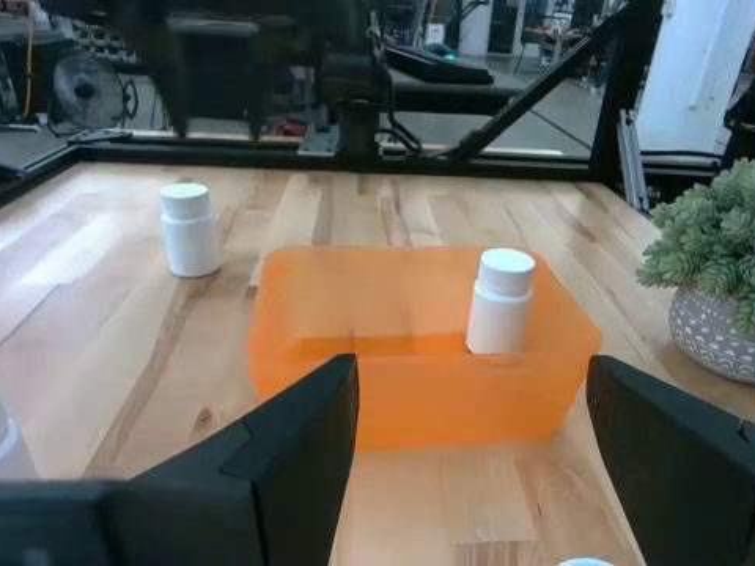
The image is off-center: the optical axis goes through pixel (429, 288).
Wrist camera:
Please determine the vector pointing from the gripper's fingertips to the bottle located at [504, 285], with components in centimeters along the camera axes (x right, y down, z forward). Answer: 3.8, -2.1, 21.6
